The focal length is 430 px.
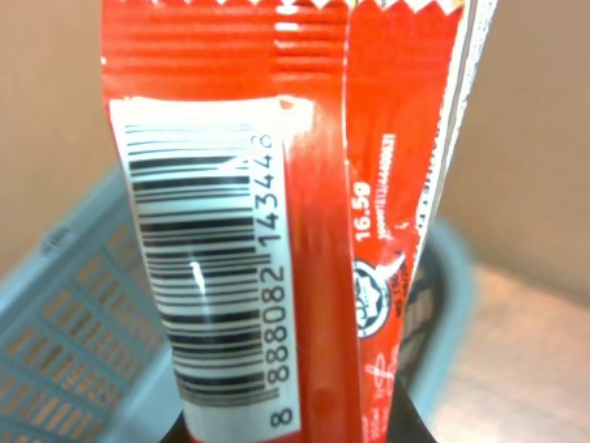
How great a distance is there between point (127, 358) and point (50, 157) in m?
0.26

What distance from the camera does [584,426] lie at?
509 millimetres

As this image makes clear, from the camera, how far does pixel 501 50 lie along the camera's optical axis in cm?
40.6

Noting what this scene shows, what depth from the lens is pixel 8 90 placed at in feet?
1.43

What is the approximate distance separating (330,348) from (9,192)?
0.54 metres

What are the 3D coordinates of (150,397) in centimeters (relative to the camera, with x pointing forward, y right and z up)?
(49.0, -16.8, -20.5)

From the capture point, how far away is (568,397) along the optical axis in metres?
0.53

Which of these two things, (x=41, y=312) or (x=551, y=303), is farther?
(x=551, y=303)

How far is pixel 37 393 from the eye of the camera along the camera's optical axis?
0.36 meters

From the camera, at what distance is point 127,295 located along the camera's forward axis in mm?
419

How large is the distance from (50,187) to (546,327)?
677mm

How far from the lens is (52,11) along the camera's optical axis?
44.3 cm

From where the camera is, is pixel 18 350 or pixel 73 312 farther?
pixel 73 312

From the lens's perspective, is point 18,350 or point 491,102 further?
point 491,102

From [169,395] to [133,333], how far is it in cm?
9.6

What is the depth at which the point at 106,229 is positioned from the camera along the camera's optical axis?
0.36m

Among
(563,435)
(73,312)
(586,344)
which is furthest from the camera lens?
(586,344)

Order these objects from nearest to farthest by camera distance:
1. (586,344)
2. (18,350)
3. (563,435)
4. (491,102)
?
(18,350)
(491,102)
(563,435)
(586,344)

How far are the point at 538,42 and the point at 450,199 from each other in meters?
0.24

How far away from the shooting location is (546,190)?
0.50m

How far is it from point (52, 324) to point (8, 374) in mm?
46

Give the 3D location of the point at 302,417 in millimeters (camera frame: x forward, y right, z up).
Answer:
(59, 1, -27)

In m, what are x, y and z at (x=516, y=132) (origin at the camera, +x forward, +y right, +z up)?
(0.464, 0.242, 0.097)
